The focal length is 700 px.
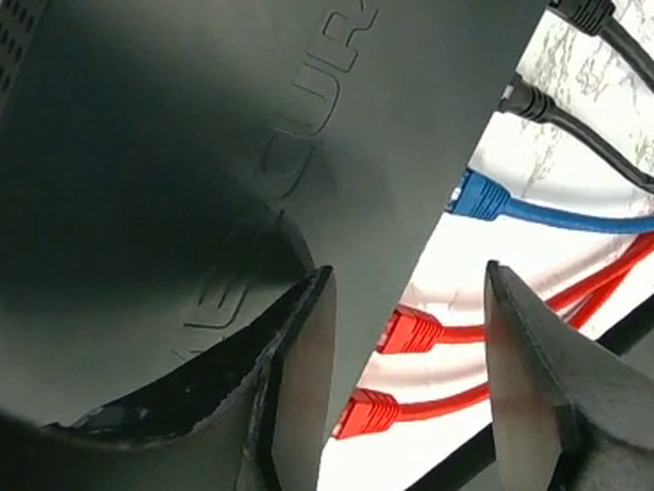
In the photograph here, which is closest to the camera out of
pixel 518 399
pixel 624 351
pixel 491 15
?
pixel 518 399

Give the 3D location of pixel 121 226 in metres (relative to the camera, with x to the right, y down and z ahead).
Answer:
(-0.035, -0.004, 0.125)

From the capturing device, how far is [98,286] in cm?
12.9

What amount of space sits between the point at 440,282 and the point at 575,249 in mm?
69

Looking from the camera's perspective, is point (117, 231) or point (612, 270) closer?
point (117, 231)

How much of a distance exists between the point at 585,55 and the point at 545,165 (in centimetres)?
3.8

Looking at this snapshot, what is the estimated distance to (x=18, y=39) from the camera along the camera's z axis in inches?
4.29

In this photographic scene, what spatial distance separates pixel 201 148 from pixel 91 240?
0.024 meters

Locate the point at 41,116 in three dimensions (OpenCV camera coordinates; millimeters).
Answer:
(-43, -20, 109)

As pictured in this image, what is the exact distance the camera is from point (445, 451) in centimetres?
27.6

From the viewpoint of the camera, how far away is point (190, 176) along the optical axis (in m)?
0.128

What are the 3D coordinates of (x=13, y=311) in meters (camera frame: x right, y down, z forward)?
(-0.051, 0.011, 0.123)

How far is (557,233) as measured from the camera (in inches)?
9.72

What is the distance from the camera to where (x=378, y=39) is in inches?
5.31

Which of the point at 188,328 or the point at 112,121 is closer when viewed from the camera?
the point at 112,121

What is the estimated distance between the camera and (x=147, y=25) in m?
0.111

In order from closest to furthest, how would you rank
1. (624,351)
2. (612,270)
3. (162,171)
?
(162,171) → (612,270) → (624,351)

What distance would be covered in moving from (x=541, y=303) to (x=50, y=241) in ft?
0.272

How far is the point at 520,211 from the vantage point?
20.4 cm

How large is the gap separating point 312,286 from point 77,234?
4.1cm

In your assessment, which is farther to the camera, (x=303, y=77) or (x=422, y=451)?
(x=422, y=451)

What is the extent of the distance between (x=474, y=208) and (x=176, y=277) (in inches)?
3.44

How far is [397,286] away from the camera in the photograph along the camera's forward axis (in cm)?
17.3
